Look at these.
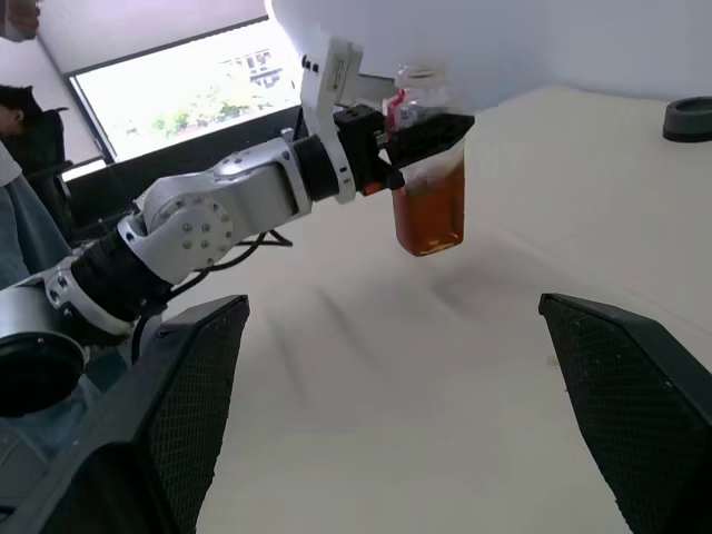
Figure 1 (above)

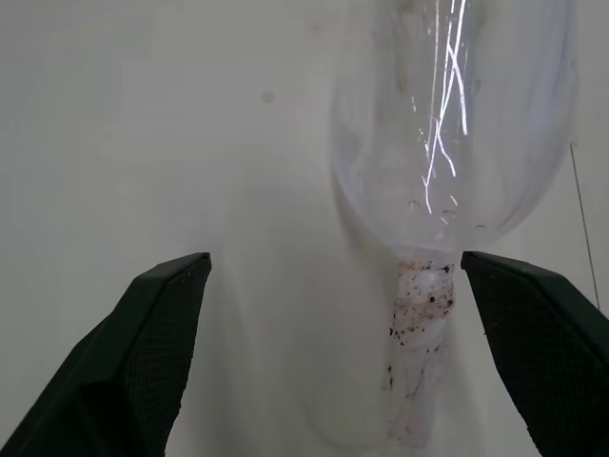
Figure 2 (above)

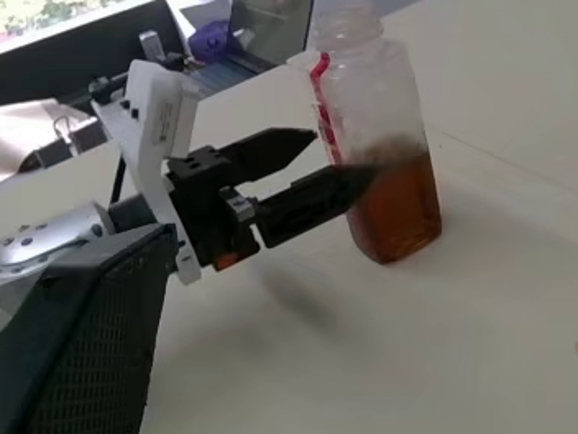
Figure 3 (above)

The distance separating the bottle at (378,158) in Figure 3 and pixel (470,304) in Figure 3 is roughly 99 mm.
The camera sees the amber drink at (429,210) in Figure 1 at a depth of 397 mm.
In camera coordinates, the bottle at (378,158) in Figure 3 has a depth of 380 mm.
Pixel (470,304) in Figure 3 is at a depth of 360 mm.
